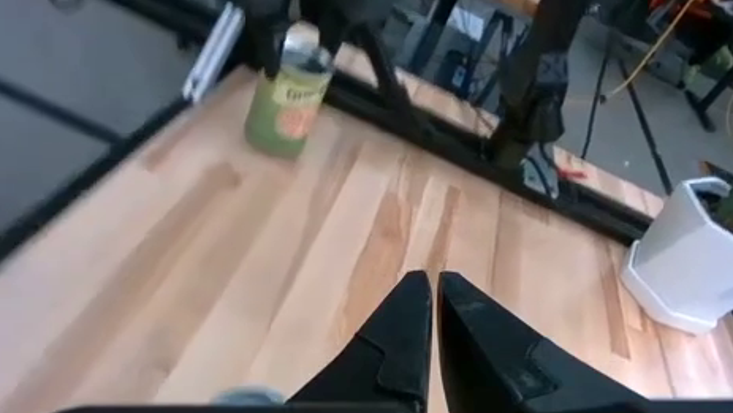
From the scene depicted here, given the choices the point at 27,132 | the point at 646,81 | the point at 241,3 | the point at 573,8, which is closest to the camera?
the point at 241,3

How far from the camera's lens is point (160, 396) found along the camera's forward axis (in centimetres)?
34.2

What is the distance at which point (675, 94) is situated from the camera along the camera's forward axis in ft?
14.291

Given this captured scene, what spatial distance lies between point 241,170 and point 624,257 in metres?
0.491

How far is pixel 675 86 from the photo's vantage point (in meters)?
4.434

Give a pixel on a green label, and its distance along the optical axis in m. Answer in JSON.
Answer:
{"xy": [287, 89], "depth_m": 0.516}

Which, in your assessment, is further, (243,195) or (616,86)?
(616,86)

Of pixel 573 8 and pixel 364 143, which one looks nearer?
pixel 573 8

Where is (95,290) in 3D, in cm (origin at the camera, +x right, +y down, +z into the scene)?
(-19.4, 6.0, 38.1)

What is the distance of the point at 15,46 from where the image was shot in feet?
5.973

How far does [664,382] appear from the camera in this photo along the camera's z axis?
0.516 meters

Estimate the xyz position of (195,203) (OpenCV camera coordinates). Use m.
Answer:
(-0.153, -0.003, 0.475)

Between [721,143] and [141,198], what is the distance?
455.6cm

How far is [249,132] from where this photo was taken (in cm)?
56.6

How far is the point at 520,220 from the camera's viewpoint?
637mm

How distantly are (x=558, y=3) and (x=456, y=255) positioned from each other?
28.1 centimetres

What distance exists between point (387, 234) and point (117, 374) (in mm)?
275

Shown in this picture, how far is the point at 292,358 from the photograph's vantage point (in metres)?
0.394
